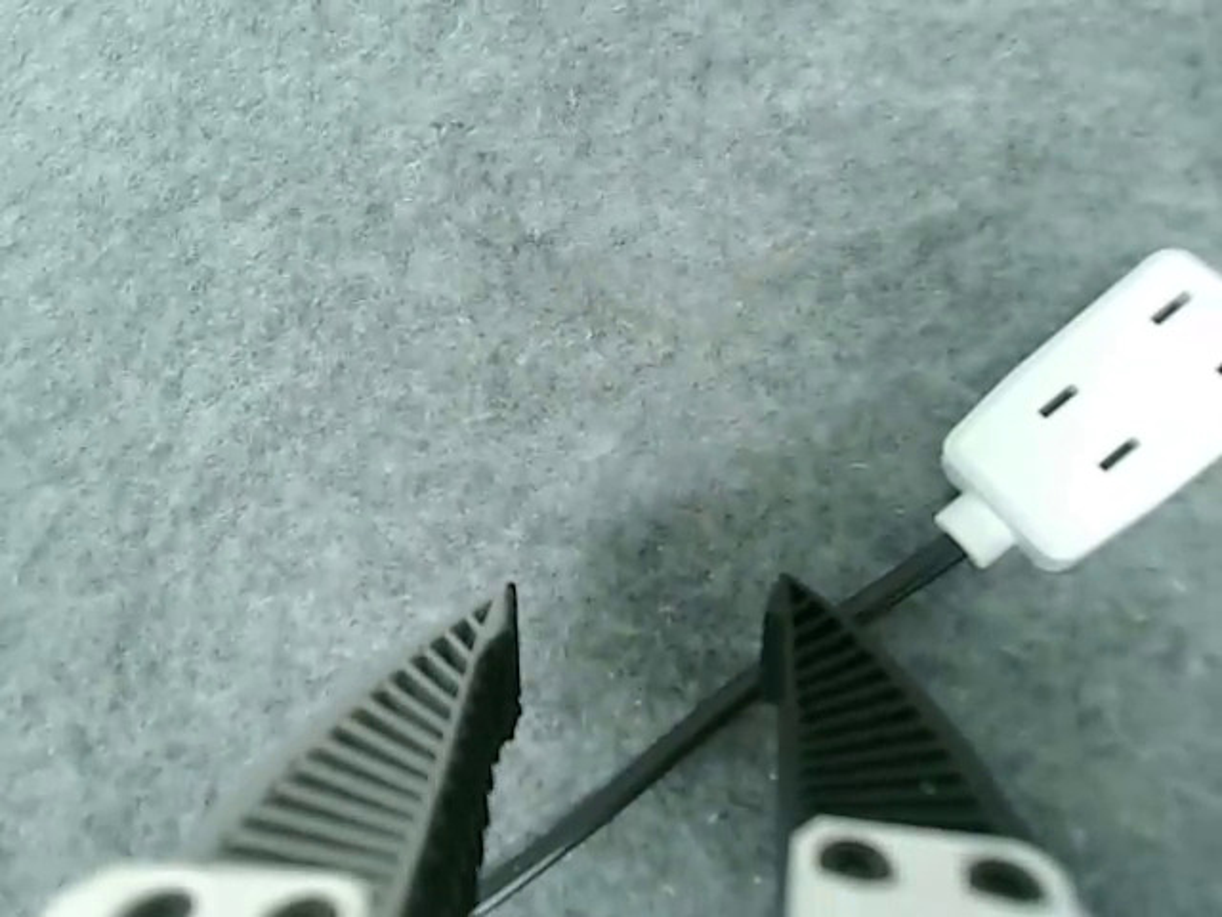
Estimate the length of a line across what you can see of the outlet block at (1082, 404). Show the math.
True size ~ 3.0 cm
Opposite edges: (1036, 349), (1164, 501)
Apparent size = sqrt((1164 - 1036)**2 + (501 - 349)**2) = 199 px
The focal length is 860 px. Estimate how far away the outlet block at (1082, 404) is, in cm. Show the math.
Depth = focal length * true size / apparent size = 860 * 3.0 / 199 = 13.0 cm
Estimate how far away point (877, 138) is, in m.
0.187
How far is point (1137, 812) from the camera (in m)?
0.133
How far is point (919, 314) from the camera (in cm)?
17.1
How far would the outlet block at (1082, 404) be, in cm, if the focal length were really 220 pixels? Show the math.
Depth = focal length * true size / apparent size = 220 * 3.0 / 199 = 3.3 cm
